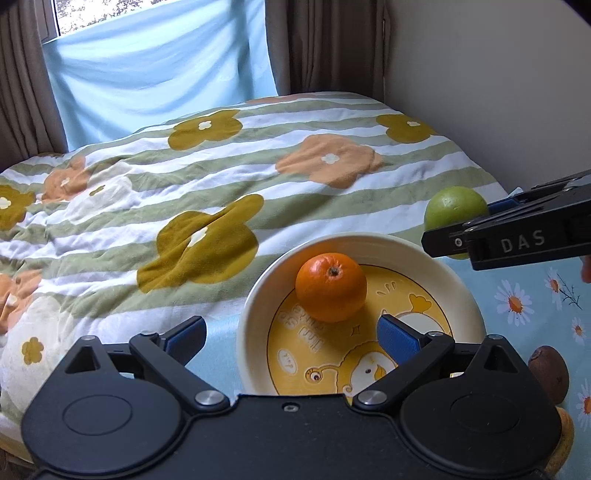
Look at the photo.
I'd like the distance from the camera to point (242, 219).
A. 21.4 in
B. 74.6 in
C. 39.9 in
A.
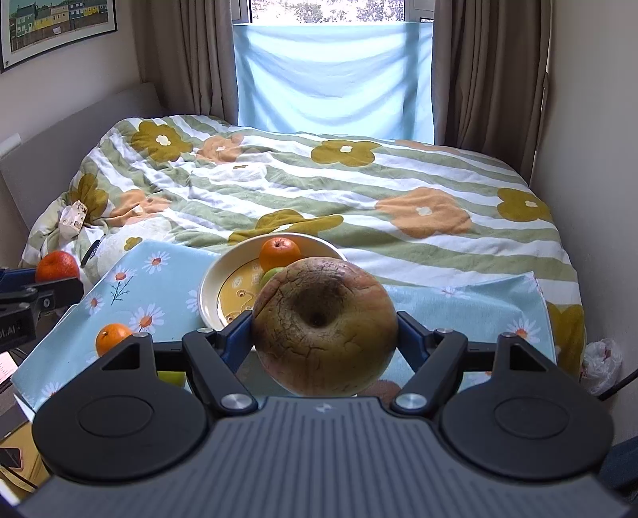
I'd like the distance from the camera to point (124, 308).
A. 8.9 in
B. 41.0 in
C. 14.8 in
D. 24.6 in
C.
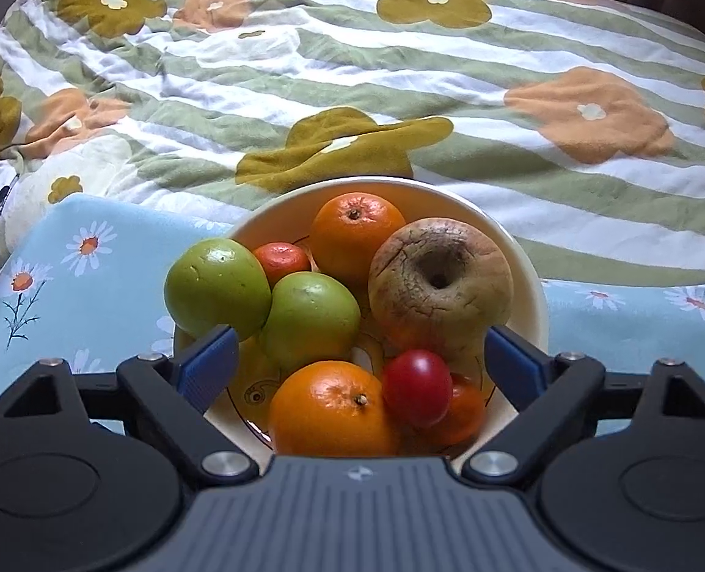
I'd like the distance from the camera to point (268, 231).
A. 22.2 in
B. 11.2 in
B.
